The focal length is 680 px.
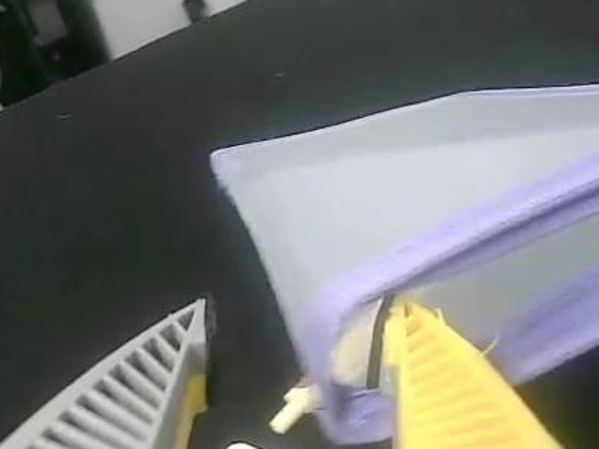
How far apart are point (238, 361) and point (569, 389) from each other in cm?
11.6

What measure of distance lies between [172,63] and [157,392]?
13.99 inches

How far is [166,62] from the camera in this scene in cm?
43.4

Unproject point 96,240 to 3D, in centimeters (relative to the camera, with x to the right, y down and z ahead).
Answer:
(-9.7, 0.7, 32.4)

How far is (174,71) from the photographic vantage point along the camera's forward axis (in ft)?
1.394

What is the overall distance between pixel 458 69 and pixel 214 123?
0.450 feet

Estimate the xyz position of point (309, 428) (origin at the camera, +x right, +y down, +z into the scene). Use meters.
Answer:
(0.003, 0.070, 0.234)

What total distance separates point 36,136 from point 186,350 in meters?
0.323

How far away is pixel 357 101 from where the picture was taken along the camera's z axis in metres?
0.367

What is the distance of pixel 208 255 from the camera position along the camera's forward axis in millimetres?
302

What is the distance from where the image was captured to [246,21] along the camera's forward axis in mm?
452

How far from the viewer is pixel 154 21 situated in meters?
1.509

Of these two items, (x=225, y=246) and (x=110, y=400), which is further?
(x=225, y=246)

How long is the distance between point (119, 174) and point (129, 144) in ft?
0.085

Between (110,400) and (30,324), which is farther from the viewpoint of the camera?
(30,324)

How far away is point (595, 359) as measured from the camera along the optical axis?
0.771 feet

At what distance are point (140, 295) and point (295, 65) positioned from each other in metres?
0.180

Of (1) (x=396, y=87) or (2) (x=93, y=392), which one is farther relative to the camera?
(1) (x=396, y=87)

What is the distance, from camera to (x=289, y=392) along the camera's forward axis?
0.797 ft

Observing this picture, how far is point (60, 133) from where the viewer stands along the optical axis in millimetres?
398

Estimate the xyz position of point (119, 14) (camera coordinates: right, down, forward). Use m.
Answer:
(-0.389, -0.454, 1.456)
